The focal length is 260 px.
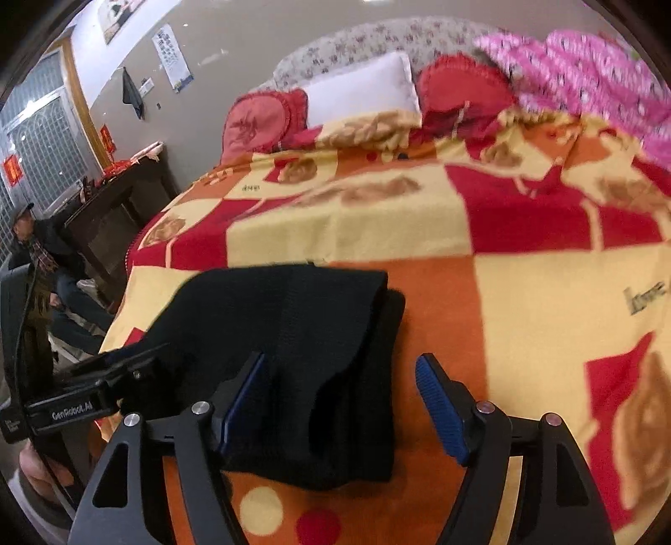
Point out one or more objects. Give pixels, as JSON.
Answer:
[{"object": "dark wooden table", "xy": [113, 210]}, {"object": "person", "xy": [38, 252]}]

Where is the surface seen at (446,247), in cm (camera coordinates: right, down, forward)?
(8.5, -3.2, 19.2)

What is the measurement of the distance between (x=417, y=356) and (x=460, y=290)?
6.1 cm

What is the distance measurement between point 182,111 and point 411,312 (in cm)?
173.8

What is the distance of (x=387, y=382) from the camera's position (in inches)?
4.83

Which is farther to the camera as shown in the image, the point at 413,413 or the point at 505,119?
the point at 505,119

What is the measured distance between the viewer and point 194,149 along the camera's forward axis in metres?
1.26

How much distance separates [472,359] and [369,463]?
0.09m

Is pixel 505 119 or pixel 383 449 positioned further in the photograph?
pixel 505 119

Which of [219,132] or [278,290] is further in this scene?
[219,132]

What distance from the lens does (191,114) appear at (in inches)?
42.72

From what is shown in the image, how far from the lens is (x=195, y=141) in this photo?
48.02 inches

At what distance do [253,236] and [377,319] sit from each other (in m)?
0.17

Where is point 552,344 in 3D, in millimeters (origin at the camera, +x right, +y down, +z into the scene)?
(147, 39, 131)

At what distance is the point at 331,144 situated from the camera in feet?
1.93

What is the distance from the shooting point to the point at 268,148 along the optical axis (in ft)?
2.21

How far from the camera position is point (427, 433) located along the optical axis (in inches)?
5.01

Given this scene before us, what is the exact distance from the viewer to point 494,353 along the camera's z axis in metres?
0.15
